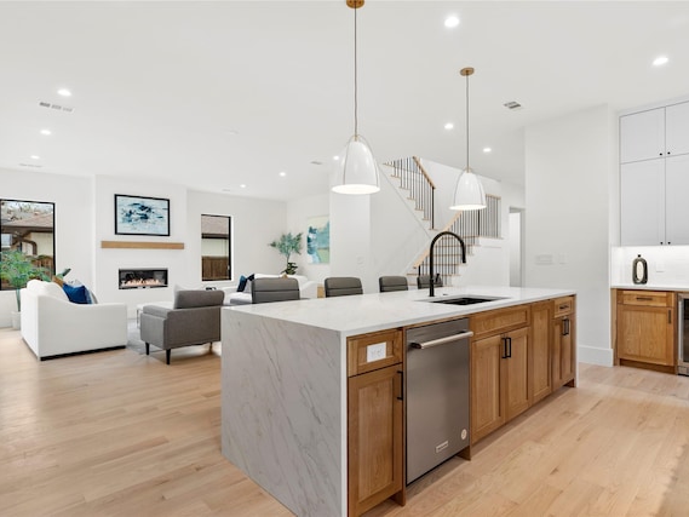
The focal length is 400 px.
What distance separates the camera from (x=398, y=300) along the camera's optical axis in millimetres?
2805

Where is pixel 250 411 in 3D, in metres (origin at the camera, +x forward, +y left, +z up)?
(2.12, 0.50, -0.81)

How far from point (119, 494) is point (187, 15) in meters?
2.90

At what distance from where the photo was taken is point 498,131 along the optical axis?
513 cm

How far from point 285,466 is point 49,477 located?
1344 mm

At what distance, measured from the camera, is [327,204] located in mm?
9627

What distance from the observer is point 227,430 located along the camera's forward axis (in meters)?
2.33

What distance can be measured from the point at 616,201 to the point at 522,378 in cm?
283

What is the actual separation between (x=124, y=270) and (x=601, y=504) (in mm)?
8227

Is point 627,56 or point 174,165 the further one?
point 174,165

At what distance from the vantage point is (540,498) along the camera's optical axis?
194cm

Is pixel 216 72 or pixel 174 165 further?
pixel 174 165

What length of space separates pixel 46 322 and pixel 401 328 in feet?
15.0

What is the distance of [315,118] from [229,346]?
10.6 ft

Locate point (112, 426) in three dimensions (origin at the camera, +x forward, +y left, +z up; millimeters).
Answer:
(2787, 1618, -1171)

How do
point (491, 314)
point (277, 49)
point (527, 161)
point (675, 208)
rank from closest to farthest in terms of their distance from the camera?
point (491, 314)
point (277, 49)
point (675, 208)
point (527, 161)

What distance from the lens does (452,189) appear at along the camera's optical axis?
349 inches

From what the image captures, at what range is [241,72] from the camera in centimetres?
351

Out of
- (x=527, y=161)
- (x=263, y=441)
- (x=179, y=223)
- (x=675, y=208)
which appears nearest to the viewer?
(x=263, y=441)

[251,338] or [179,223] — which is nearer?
[251,338]

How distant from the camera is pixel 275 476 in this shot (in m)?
1.96

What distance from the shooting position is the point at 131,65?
11.0ft

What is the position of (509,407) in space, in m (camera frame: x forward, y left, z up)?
(2.62, -1.08, -0.98)
